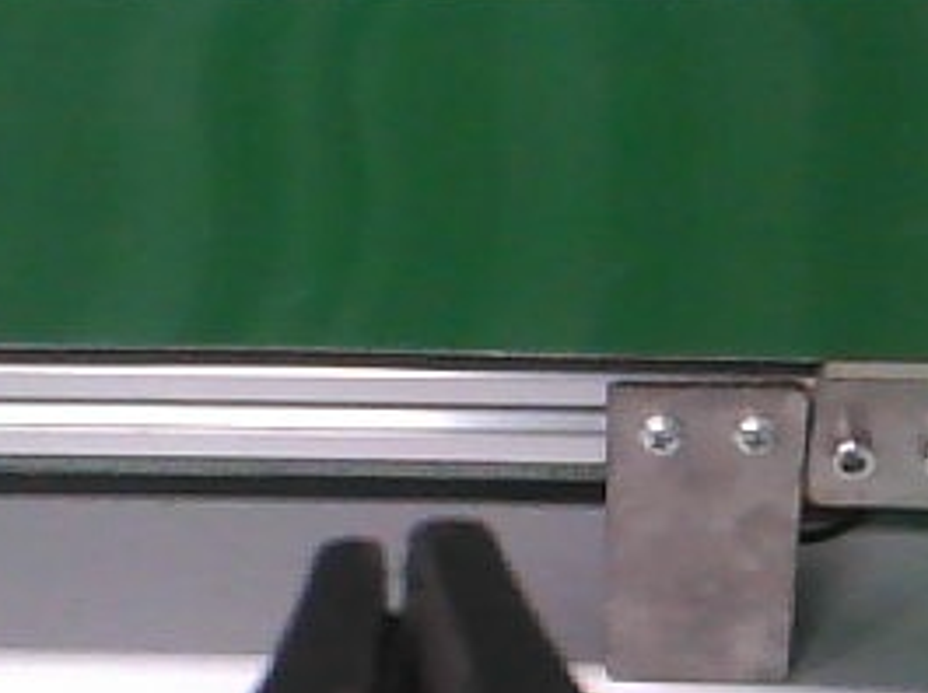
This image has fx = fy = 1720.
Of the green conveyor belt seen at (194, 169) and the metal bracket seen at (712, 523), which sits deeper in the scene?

The green conveyor belt

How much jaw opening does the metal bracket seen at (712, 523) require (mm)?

Approx. 33 mm

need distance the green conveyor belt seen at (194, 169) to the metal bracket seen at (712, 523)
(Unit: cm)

Approx. 12.4 cm

